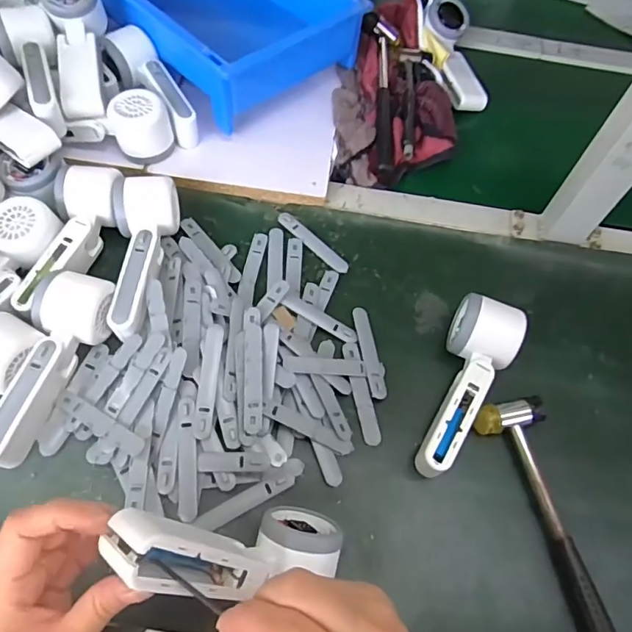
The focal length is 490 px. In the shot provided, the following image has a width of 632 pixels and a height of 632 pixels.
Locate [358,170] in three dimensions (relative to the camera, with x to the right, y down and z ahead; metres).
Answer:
(0.047, -0.163, 0.554)

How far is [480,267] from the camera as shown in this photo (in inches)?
20.45

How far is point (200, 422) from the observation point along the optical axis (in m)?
0.401

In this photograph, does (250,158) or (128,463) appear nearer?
(128,463)

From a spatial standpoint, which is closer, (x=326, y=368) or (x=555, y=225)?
(x=326, y=368)

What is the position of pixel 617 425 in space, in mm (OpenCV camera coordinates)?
(274, 100, 449)

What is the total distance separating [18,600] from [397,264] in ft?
1.335

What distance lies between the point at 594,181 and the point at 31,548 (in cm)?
51.1

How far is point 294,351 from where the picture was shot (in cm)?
44.0

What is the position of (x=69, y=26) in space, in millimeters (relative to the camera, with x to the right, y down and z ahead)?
(-262, -308, 526)

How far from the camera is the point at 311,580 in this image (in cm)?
21.8

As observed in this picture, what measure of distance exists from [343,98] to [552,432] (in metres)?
0.428

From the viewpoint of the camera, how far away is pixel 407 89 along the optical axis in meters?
0.625

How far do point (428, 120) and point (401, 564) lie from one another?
18.78 inches

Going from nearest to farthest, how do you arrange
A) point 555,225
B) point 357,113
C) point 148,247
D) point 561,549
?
point 561,549 → point 148,247 → point 555,225 → point 357,113

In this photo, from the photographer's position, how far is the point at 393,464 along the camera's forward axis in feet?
1.371

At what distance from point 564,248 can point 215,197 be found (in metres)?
0.382

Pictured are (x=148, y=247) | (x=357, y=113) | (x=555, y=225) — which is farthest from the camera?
(x=357, y=113)

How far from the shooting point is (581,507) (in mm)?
425

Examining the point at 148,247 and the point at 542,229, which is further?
the point at 542,229

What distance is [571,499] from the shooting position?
42.9 centimetres

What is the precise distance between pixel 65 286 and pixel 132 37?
33.2 centimetres

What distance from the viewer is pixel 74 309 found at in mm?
416
